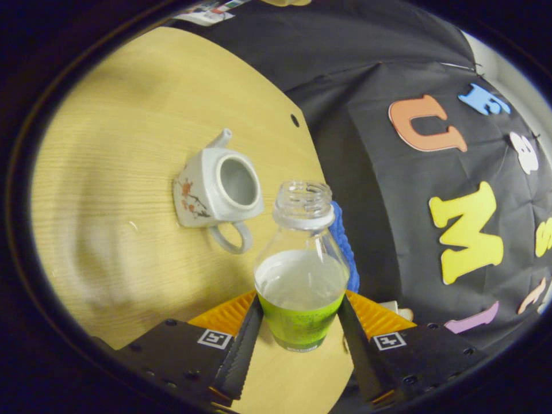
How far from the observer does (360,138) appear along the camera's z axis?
0.68 m

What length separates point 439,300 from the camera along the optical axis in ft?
1.27

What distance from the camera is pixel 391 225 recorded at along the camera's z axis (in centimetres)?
56.3

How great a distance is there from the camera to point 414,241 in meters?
0.51

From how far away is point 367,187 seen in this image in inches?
24.95

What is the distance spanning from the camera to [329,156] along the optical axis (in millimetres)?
738

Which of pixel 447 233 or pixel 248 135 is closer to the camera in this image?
pixel 248 135

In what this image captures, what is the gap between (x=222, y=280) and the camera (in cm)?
18.7

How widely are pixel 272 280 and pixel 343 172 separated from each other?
68.1 cm

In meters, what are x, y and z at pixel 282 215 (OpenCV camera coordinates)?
(0.003, 0.005, 0.096)

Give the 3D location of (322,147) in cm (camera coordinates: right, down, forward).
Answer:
(19.7, -30.1, 76.2)

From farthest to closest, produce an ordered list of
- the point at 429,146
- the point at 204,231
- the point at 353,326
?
1. the point at 429,146
2. the point at 204,231
3. the point at 353,326

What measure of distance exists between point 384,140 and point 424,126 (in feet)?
0.76

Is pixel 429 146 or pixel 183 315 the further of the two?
pixel 429 146

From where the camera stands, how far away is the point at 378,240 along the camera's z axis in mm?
579

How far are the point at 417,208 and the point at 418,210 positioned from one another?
0.01 metres

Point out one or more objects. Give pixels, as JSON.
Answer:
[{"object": "white teapot", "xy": [196, 190]}, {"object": "table", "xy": [124, 115]}, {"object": "water bottle", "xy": [302, 276]}]

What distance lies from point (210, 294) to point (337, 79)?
114.8cm
